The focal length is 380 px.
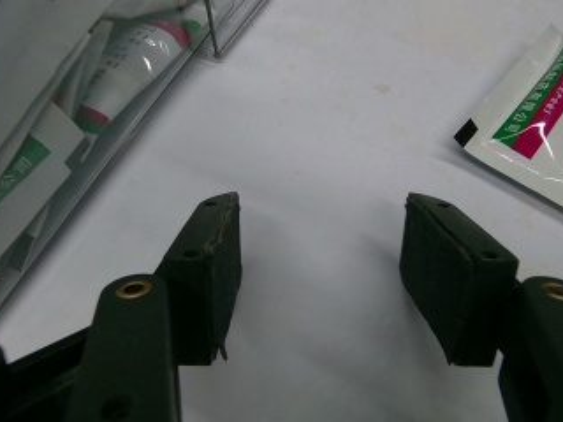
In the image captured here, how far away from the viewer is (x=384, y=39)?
16.0 cm

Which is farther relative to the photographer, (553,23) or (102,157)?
(553,23)

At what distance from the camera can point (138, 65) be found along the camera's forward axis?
128mm

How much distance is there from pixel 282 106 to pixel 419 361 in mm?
96

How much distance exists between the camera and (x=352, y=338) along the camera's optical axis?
101mm

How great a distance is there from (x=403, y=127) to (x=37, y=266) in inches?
4.97

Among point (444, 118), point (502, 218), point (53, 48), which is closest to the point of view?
point (53, 48)

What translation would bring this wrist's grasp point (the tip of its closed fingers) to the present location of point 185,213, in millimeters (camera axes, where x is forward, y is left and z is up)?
(9, 42, 6)

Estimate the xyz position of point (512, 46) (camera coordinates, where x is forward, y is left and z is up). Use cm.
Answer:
(15.7, -9.7, 6.9)

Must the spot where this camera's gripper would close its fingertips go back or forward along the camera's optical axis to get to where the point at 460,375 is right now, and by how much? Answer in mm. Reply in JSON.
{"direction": "back", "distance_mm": 18}

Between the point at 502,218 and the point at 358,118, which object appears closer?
the point at 502,218

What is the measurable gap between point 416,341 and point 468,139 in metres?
0.070

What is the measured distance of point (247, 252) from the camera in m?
0.114

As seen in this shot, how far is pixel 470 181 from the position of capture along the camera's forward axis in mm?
124

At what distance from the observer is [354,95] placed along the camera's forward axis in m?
0.144

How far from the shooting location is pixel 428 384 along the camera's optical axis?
0.312 ft

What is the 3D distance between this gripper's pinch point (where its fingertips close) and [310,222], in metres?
0.007

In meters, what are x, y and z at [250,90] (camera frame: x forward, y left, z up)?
(0.146, 0.012, 0.046)

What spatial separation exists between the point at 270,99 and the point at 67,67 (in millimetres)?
69

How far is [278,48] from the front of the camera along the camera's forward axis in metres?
0.158

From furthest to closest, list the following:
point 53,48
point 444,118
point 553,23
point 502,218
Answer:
point 553,23 → point 444,118 → point 502,218 → point 53,48

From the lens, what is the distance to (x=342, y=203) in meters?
0.121

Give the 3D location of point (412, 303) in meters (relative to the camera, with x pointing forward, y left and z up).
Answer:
(0.105, -0.036, -0.026)

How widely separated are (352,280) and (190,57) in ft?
0.346

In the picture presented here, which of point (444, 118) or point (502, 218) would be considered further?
point (444, 118)

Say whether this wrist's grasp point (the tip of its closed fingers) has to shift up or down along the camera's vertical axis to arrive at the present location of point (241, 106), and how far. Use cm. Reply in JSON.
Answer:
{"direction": "up", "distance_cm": 4.5}

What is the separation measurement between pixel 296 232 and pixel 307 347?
34 mm
